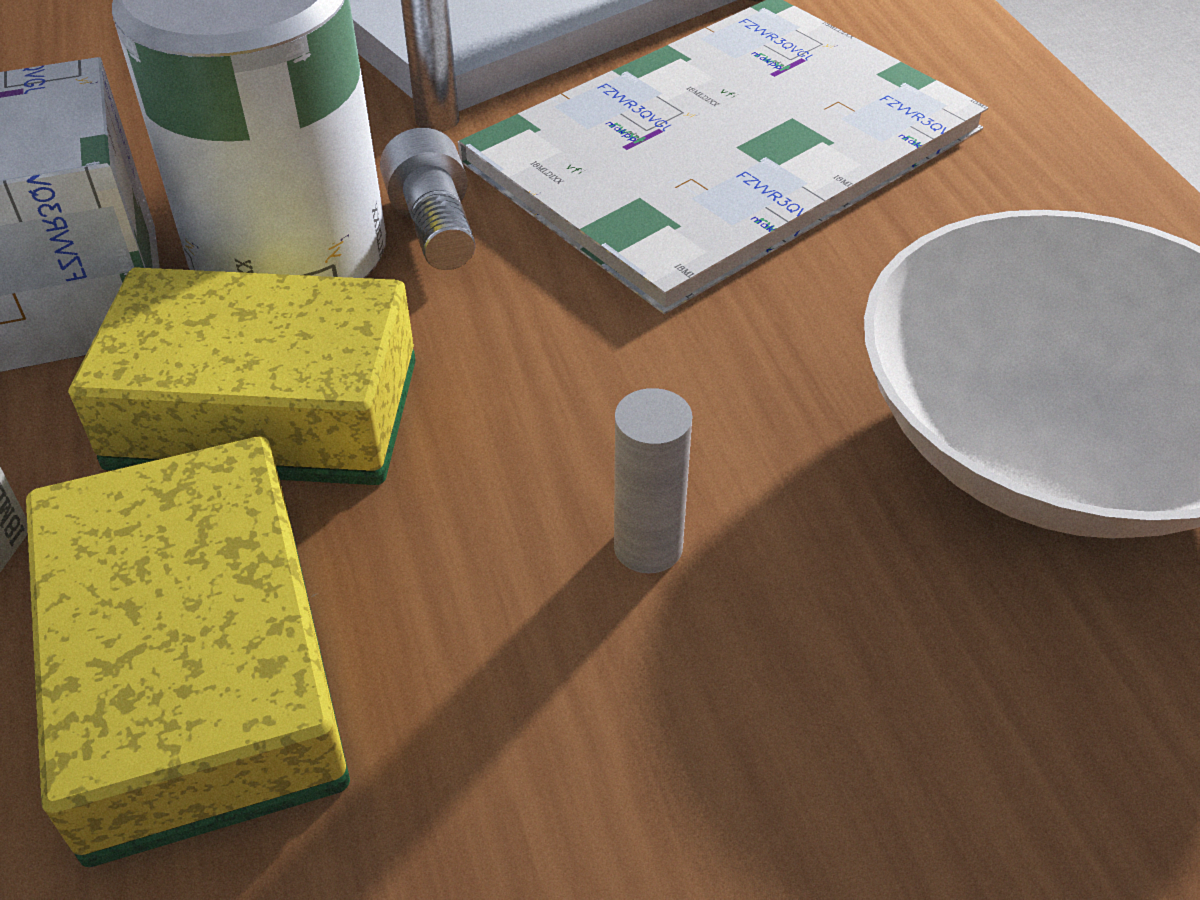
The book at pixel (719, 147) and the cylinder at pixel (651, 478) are 21 cm apart.
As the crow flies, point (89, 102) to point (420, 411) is 15 cm.
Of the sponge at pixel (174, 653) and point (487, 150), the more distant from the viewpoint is point (487, 150).
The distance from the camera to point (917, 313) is 43 cm.
